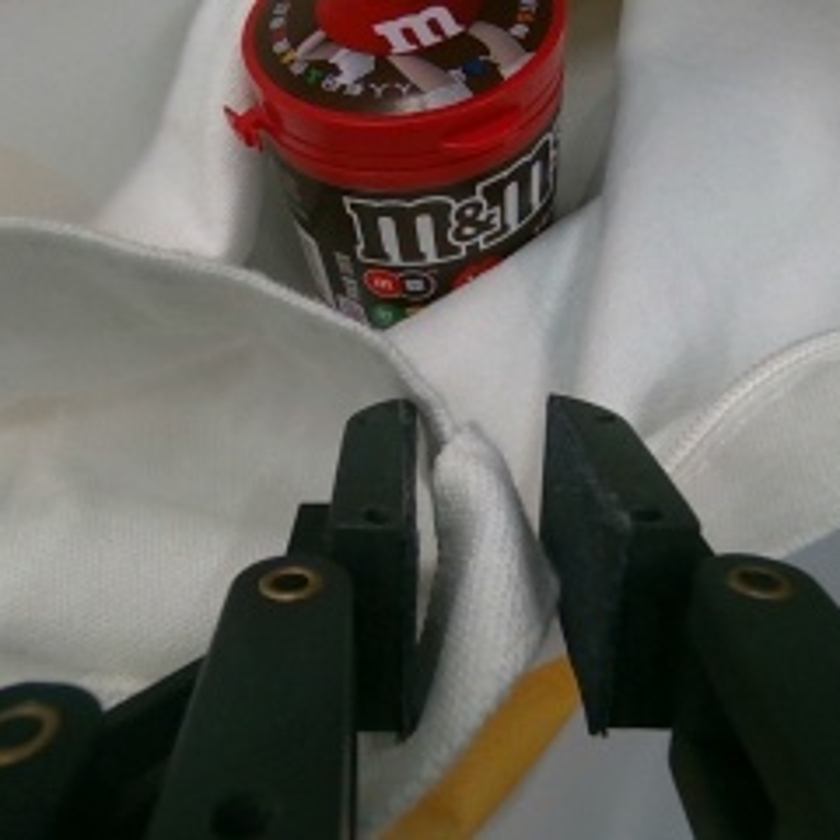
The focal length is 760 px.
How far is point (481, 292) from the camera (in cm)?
16.4
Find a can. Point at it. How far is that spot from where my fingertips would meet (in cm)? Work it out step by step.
Where the fingertips would meet: pixel (468, 470), depth ≈ 11.4 cm
Can: pixel (400, 120), depth ≈ 13.3 cm
Ahead = object depth - fingertip depth = 13.3 - 11.4 = 1.9 cm
Right of the fingertips ≈ -1.0 cm
Down from the fingertips ≈ -6.0 cm
Straight-line distance = √(ahead² + right² + down²) = √(1.9² + (-1.0)² + (-6.0)²) = 6.4 cm
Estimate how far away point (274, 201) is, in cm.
18.1
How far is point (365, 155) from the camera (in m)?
0.14
